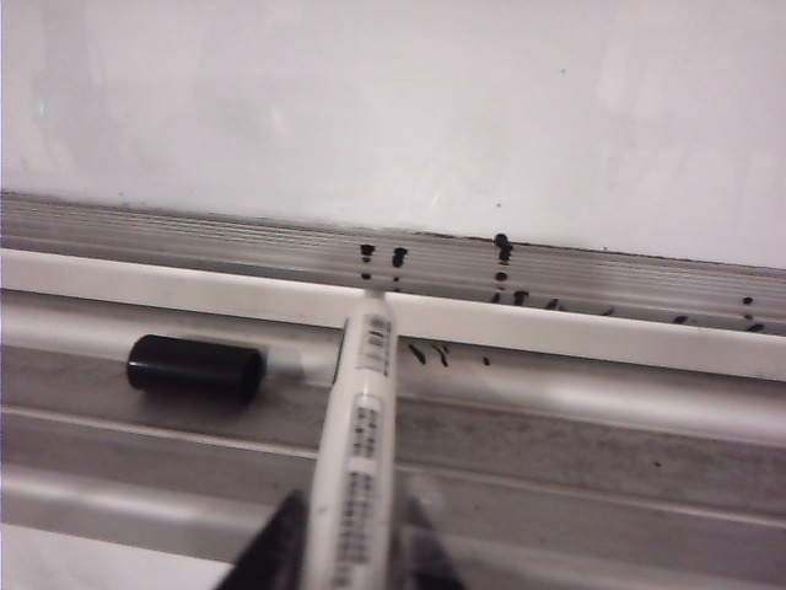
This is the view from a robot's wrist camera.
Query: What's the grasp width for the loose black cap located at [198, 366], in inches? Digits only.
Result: 0.6
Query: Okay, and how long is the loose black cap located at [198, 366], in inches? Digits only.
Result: 1.4
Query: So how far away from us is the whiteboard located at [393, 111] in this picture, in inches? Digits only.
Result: 5.2
